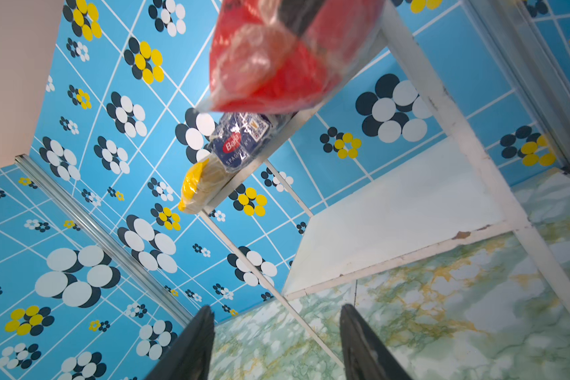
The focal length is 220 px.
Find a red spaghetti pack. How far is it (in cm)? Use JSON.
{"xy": [287, 43], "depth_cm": 7.0}
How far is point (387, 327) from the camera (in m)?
0.36
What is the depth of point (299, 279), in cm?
33.6
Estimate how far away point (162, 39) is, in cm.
51.7
